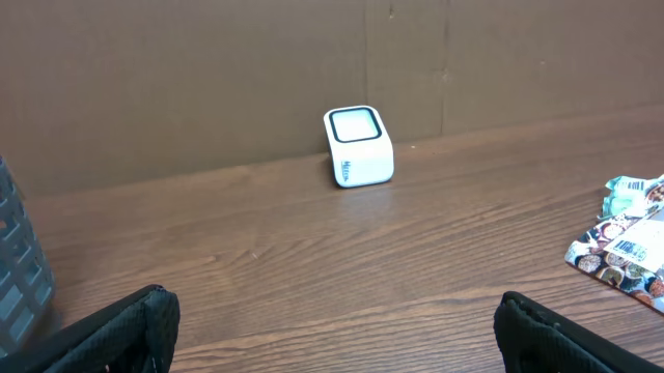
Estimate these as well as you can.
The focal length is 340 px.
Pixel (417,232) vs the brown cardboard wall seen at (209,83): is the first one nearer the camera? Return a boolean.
true
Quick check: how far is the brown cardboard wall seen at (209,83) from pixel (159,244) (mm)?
276 mm
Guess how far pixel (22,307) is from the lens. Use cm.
26.3 cm
